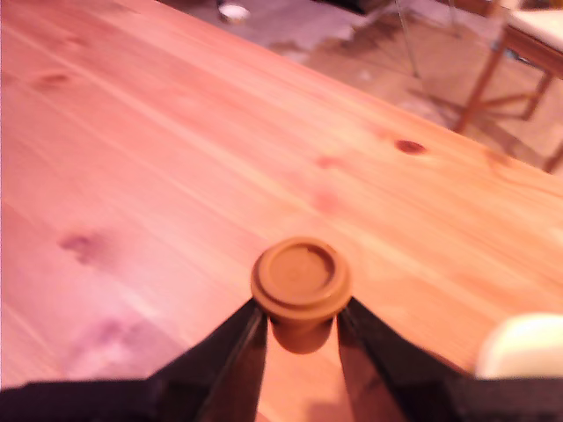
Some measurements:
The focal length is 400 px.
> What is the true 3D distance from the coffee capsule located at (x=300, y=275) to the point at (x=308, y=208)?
~20.0 cm.
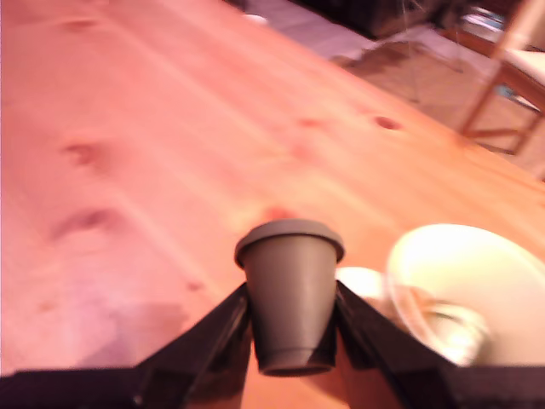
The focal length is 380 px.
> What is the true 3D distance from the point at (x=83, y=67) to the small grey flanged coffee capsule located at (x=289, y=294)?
~36.5 cm.
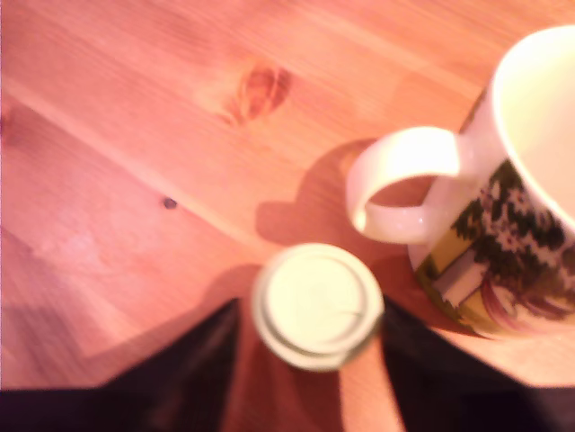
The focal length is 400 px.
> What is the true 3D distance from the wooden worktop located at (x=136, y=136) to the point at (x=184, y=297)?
~7.9 cm.
